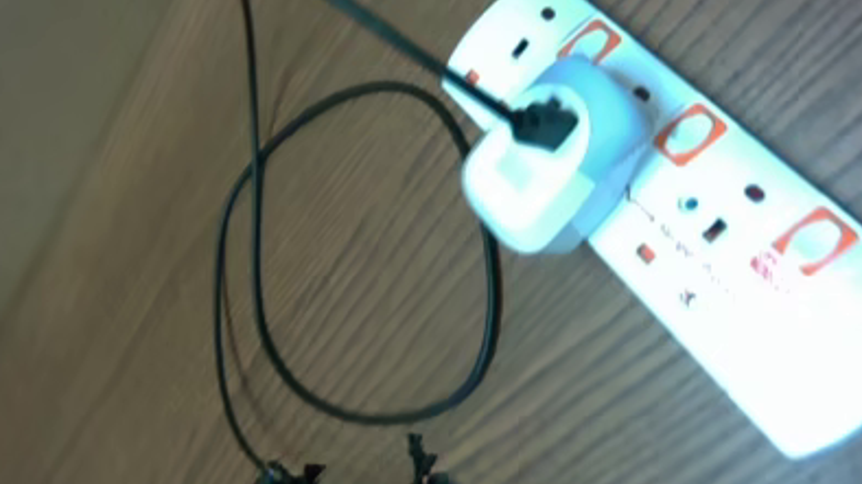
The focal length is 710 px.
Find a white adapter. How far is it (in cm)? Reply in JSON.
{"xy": [541, 191], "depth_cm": 24.6}
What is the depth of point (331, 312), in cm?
39.1
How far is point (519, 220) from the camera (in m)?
0.254
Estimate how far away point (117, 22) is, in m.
0.511
